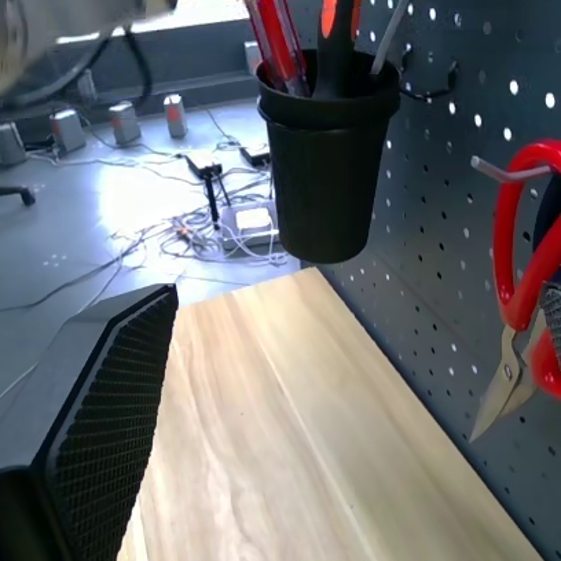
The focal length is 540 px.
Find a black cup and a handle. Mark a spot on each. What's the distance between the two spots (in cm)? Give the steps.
Black cup: pixel (312, 136), depth ≈ 28.2 cm
Handle: pixel (340, 33), depth ≈ 27.1 cm
Offset in the image plane ≈ 5.2 cm
Depth offset = 28.2 − 27.1 = 1.1 cm
Straight-line distance = √(offset in the image plane² + depth offset²) = √(5.2² + 1.1²) = 5.3 cm
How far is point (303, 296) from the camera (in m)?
0.595
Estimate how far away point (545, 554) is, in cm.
34.3
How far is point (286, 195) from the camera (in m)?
0.320
